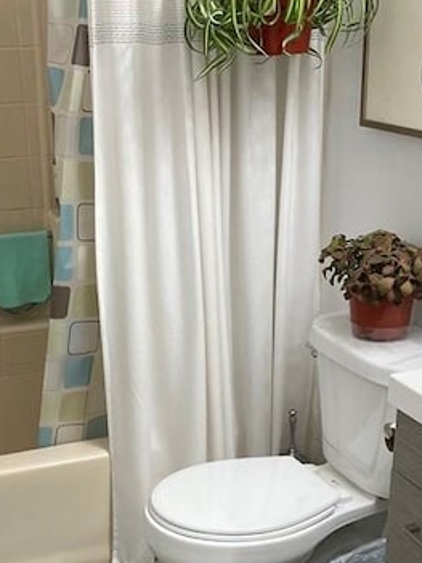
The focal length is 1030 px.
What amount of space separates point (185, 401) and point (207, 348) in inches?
5.9

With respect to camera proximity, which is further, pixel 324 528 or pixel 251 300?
pixel 251 300

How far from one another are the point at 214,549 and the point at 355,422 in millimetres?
428

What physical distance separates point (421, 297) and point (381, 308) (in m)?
0.09

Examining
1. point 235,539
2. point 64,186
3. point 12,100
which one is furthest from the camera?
point 12,100

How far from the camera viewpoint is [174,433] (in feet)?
8.84

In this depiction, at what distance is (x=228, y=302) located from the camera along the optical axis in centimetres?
269

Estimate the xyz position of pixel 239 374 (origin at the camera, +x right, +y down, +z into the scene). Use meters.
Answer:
(0.08, 0.25, 2.76)

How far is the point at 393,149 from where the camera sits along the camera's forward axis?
2.44 meters

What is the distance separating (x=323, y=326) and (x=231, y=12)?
710 mm

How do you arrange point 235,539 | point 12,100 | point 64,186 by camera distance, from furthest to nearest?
point 12,100, point 64,186, point 235,539

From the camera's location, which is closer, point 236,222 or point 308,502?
point 308,502

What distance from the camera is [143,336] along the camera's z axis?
2586 mm

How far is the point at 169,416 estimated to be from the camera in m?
2.67

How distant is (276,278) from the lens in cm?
273

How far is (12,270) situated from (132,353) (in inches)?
31.0

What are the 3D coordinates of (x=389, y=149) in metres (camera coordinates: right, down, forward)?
(0.41, -0.30, 2.46)

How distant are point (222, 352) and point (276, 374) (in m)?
0.19

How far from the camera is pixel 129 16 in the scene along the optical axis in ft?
7.90

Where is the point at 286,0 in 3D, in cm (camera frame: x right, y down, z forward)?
(16, -59, 230)

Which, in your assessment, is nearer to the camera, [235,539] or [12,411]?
[235,539]

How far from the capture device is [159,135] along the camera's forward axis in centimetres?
250

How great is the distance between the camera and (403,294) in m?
2.19
